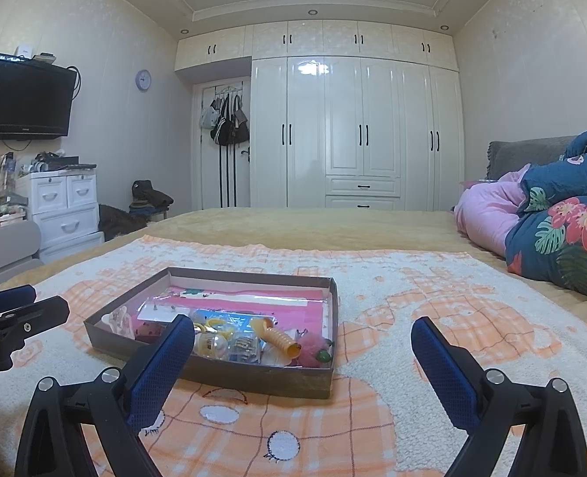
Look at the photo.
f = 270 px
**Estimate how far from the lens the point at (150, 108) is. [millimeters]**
2323 mm

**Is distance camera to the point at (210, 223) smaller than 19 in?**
no

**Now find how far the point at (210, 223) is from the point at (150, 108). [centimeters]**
208.6 cm

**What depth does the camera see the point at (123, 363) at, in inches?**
9.4 in

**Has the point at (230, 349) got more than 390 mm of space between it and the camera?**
no

